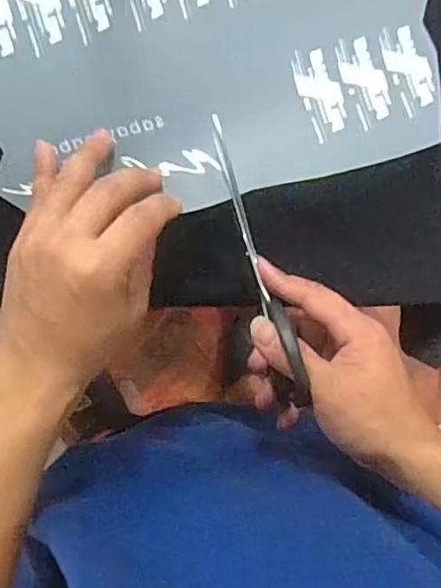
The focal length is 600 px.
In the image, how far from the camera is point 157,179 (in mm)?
381

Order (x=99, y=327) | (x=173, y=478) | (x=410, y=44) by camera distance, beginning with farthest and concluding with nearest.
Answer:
(x=410, y=44)
(x=173, y=478)
(x=99, y=327)

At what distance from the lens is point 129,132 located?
1.303 ft

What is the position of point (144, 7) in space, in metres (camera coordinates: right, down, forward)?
(-0.047, -0.175, 0.398)

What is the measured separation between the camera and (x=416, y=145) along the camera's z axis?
40.2 centimetres

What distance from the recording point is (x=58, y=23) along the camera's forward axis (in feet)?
1.284

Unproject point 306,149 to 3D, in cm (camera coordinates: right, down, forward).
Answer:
(5.5, -9.0, 39.8)

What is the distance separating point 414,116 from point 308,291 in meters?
0.137

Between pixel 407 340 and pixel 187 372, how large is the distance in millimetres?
806

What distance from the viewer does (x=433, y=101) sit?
405 millimetres

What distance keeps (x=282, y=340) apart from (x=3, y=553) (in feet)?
0.627

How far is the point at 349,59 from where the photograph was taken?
16.21 inches

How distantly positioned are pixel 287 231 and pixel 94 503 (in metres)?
0.226

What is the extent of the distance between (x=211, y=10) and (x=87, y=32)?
3.11 inches

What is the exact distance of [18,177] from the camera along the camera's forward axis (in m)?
0.389

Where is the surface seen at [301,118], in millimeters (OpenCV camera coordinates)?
(52, -110, 404)

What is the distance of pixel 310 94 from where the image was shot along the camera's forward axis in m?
0.407

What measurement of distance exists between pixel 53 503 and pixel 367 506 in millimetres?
186

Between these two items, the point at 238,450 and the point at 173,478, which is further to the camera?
the point at 238,450

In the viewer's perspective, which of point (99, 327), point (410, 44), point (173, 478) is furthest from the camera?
point (410, 44)

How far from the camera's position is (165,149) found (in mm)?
399

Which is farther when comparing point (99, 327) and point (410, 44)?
point (410, 44)
